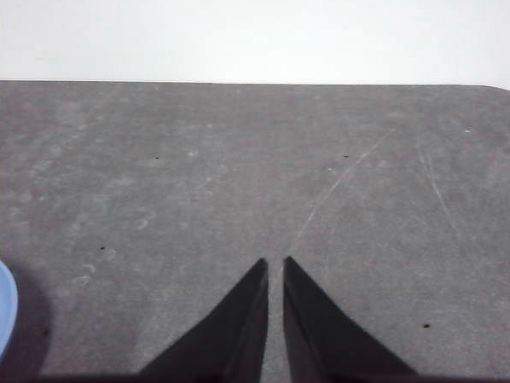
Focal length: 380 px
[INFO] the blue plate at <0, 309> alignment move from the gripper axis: Left 17.3 cm, then down 9.2 cm
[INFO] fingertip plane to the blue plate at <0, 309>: 9.2 cm
